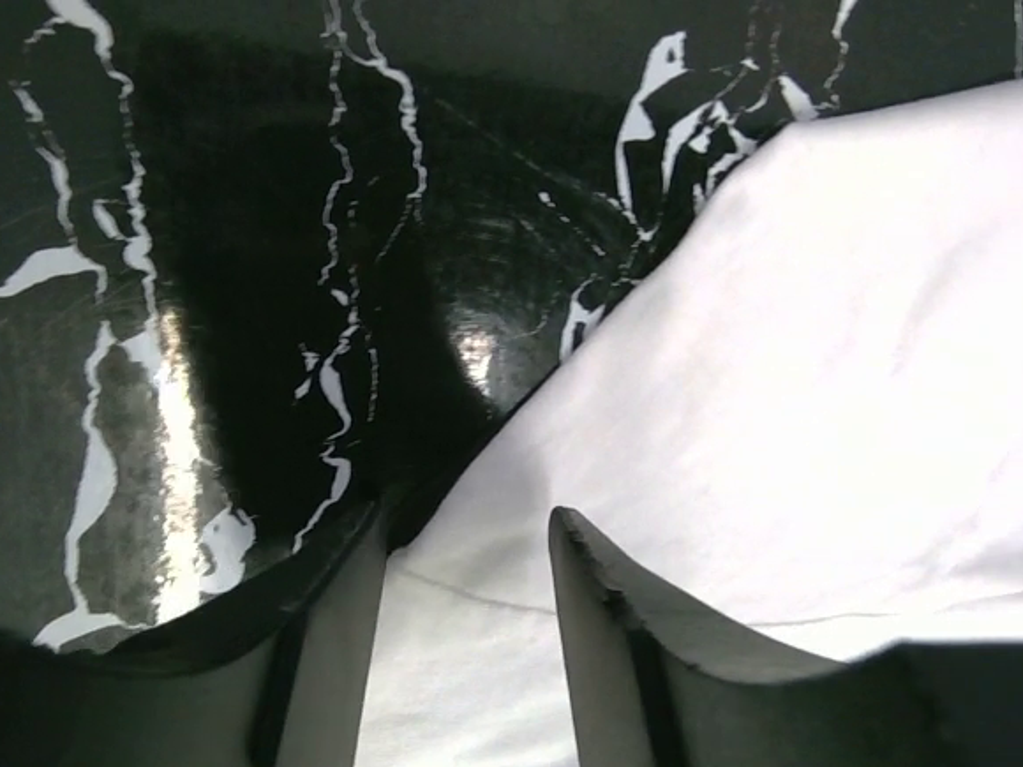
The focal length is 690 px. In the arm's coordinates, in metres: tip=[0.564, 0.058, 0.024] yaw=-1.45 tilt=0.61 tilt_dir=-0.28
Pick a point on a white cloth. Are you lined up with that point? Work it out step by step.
White cloth: at (794, 424)
Going straight down, the gripper lands at: (456, 504)
Error right in the picture ≈ 0.086 m
Error up in the picture ≈ 0.015 m
Picture right, in the arm's axes = (cos(yaw), sin(yaw)) = (cos(-1.45), sin(-1.45)) = (0.121, -0.993)
Picture up, in the arm's axes = (-sin(yaw), cos(yaw)) = (0.993, 0.121)
Move = error right * picture right + error up * picture up = 0.086 * (0.121, -0.993) + 0.015 * (0.993, 0.121) = (0.025, -0.084) m
Goal = tip + move = (0.564, 0.058) + (0.025, -0.084) = (0.589, -0.026) m
Distance to move = sqrt(0.025^2 + (-0.084)^2) = 0.088 m
Lined up (within 0.02 m)? 0.088 >= 0.02, so no
